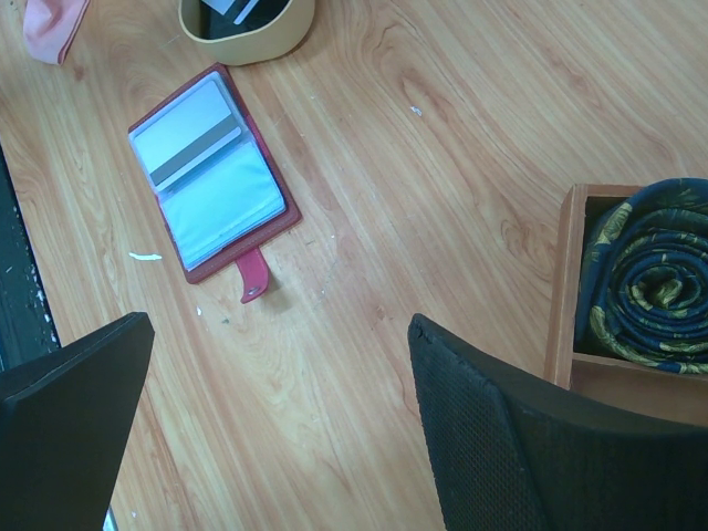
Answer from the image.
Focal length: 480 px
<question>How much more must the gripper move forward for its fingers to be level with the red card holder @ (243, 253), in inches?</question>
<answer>about 6.2 inches</answer>
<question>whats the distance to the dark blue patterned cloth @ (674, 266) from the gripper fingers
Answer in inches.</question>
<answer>about 8.3 inches</answer>
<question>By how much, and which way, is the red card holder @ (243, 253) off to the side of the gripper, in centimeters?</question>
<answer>3.2 centimeters left</answer>
